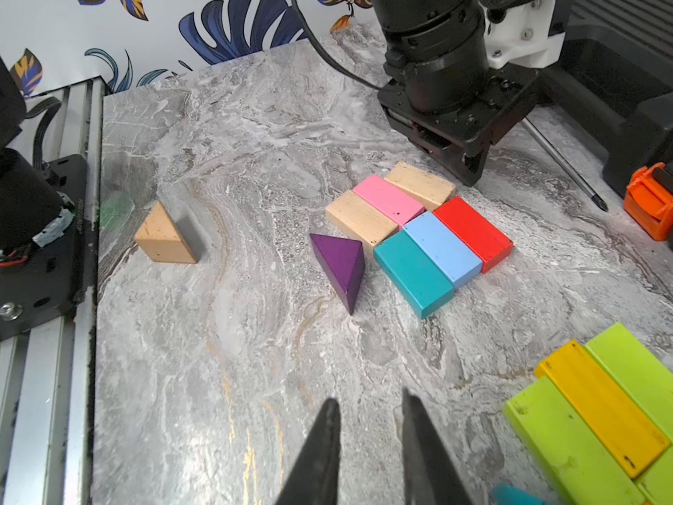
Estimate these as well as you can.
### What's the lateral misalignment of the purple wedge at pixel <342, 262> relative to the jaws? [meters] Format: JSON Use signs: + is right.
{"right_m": -0.024}

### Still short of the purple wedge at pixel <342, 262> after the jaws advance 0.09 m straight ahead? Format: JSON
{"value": true}

